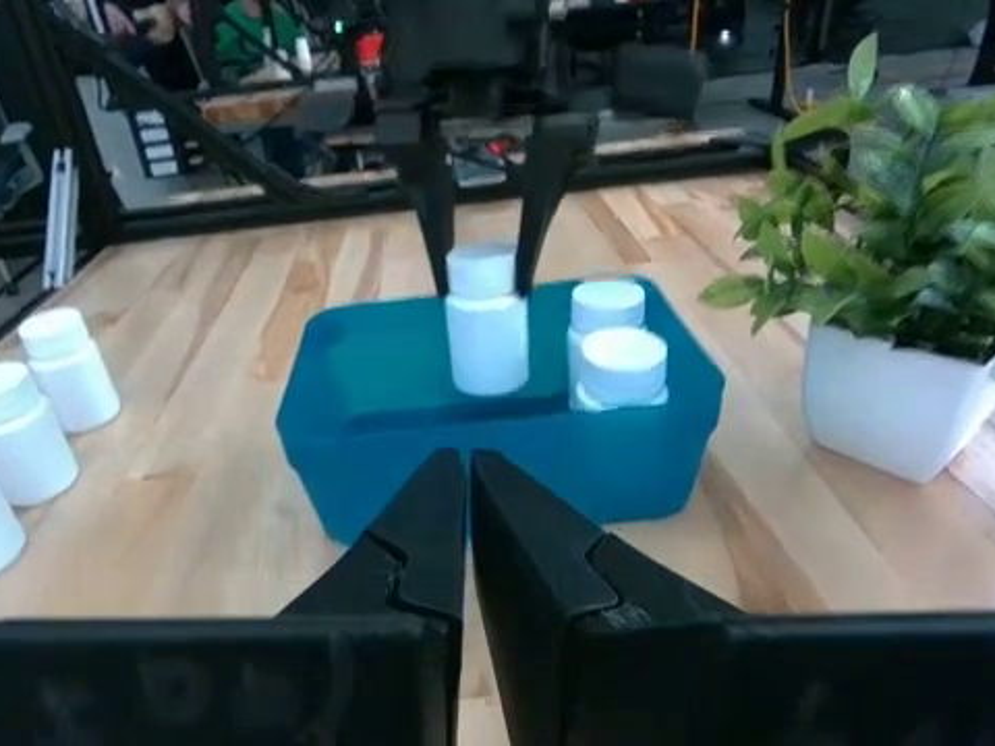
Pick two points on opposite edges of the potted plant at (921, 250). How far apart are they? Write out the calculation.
Actual size ≈ 15.6 cm
Edge pixels: (841, 450), (982, 98)
Size in pixels = √((982 − 841)² + (450 − 98)²) = 379 px
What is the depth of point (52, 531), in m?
0.348
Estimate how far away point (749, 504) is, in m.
0.306
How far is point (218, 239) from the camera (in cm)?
73.8
